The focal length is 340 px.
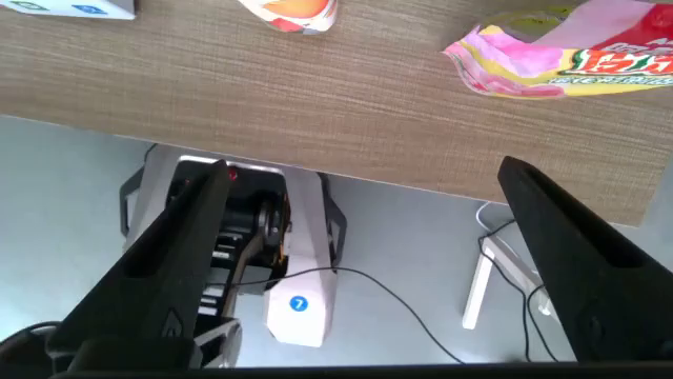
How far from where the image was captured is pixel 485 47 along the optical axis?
0.19 meters

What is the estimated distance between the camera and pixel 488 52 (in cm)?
18.7

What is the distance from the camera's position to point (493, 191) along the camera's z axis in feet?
1.01

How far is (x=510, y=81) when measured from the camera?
209 mm
